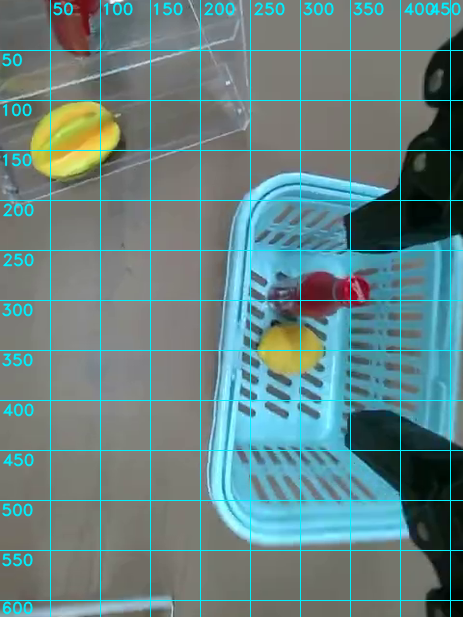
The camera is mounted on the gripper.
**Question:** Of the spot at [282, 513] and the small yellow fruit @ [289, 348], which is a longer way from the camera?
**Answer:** the small yellow fruit @ [289, 348]

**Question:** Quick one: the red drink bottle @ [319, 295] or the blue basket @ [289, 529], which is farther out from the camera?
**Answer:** the red drink bottle

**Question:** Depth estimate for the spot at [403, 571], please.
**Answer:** approximately 21.4 in

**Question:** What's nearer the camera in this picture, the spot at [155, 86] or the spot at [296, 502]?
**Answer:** the spot at [296, 502]

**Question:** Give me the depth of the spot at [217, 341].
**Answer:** approximately 19.3 in

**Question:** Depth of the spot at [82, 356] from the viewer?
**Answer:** approximately 17.9 in

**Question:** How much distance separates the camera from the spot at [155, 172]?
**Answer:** approximately 18.8 in

